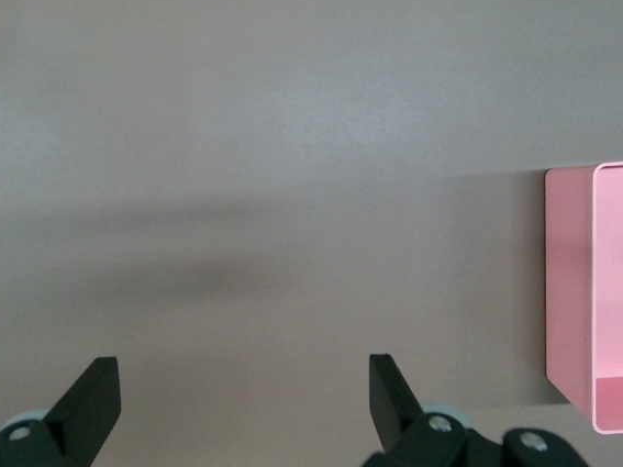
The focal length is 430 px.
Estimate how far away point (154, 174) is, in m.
0.57
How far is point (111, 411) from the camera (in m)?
0.14
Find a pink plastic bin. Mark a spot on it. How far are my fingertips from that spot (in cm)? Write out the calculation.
Where the fingertips would meet: at (246, 359), depth: about 16.4 cm
Pink plastic bin: at (582, 195), depth: about 49.1 cm
Ahead = object depth - fingertip depth = 49.1 - 16.4 = 32.7 cm
Right of the fingertips: about 37.1 cm
Down from the fingertips: about -7.1 cm
Total distance = sqrt(ahead^2 + right^2 + down^2) = sqrt(32.7^2 + 37.1^2 + (-7.1)^2) = 50.0 cm
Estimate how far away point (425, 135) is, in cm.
56.1
